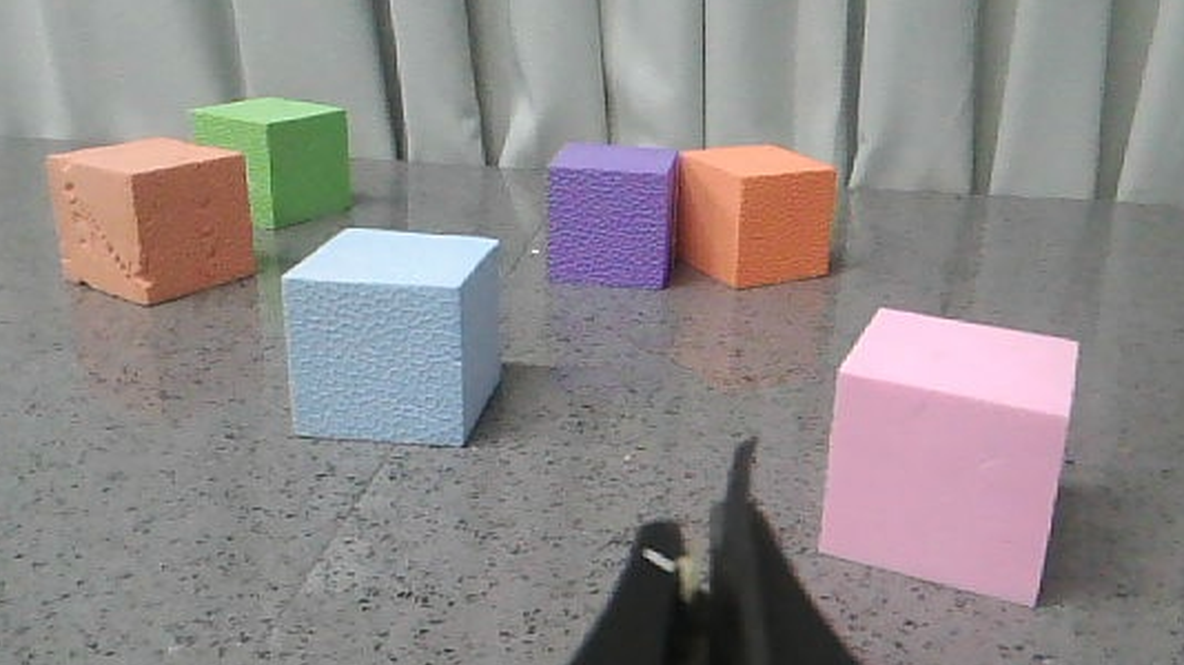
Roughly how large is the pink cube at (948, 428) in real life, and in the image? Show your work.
True span ≈ 8.1 cm
Edge pixels: (923, 579), (967, 321)
Apparent span = sqrt((967 - 923)^2 + (579 - 321)^2) = 262 px
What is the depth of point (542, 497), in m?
0.349
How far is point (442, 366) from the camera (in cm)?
37.1
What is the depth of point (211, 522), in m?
0.327
